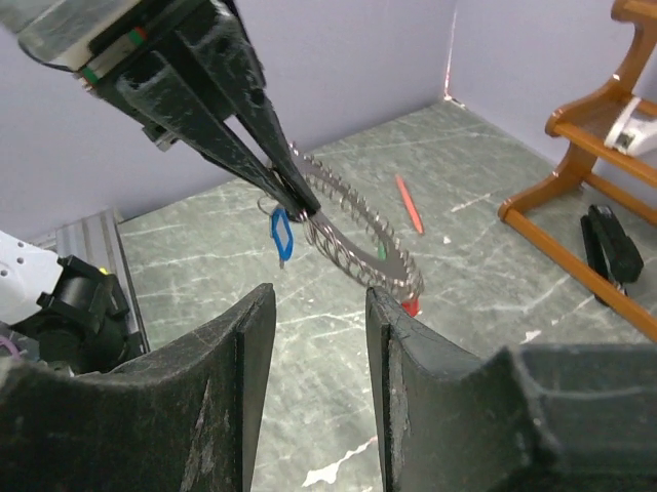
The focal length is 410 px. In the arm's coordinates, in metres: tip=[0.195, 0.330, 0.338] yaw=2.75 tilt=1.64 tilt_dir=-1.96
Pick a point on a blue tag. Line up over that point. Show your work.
Blue tag: at (279, 232)
Where the gripper would land: below the image
Error right in the image ≈ -0.044 m
Error up in the image ≈ 0.109 m
Image right, in the arm's axes = (cos(yaw), sin(yaw)) = (cos(2.75), sin(2.75)) = (-0.924, 0.382)
Image up, in the arm's axes = (-sin(yaw), cos(yaw)) = (-0.382, -0.924)
Move = error right * image right + error up * image up = -0.044 * (-0.924, 0.382) + 0.109 * (-0.382, -0.924) = (-0.001, -0.118) m
Target = tip + move = (0.195, 0.330) + (-0.001, -0.118) = (0.194, 0.212) m
Distance to move = sqrt((-0.001)^2 + (-0.118)^2) = 0.118 m
Lined up to begin with (within 0.02 m)? 0.118 >= 0.02, so no
